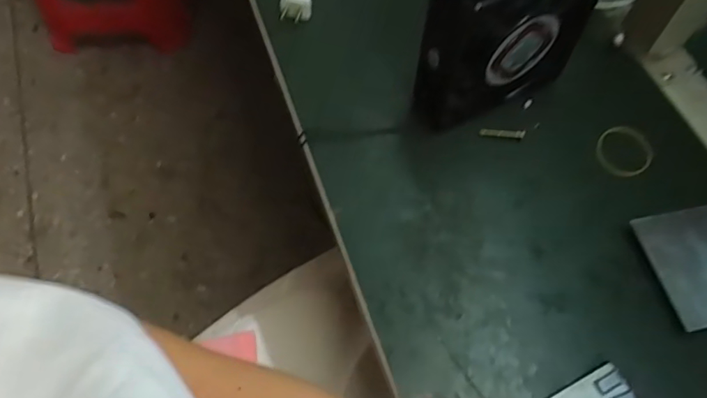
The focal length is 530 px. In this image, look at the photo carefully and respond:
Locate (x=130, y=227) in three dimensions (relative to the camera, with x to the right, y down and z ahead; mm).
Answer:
(-498, 65, 1194)

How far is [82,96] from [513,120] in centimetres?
129.4

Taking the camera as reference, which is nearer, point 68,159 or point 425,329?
point 425,329

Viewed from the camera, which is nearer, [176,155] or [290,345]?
[290,345]

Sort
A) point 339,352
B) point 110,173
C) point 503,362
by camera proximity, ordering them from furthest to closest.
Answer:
point 110,173 → point 339,352 → point 503,362

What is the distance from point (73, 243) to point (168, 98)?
43.3cm

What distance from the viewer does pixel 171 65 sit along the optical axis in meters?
1.391

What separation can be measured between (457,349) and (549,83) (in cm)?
23.3

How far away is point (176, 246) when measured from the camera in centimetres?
119.0

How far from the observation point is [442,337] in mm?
340

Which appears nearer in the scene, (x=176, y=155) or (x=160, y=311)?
(x=160, y=311)

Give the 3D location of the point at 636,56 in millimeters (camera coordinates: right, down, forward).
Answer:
(261, -131, 493)

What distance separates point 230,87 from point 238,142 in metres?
0.153

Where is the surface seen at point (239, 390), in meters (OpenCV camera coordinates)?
(-0.055, 0.092, 0.256)

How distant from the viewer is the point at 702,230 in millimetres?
389

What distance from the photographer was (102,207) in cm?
121.3

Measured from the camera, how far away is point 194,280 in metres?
1.146

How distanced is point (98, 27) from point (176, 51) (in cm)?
23.4

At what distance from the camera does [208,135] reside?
50.84 inches

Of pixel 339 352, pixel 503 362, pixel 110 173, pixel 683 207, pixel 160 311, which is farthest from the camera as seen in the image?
pixel 110 173

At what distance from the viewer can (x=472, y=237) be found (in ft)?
1.233

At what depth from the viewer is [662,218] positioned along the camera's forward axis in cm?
38.0

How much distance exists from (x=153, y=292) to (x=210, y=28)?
67.5cm
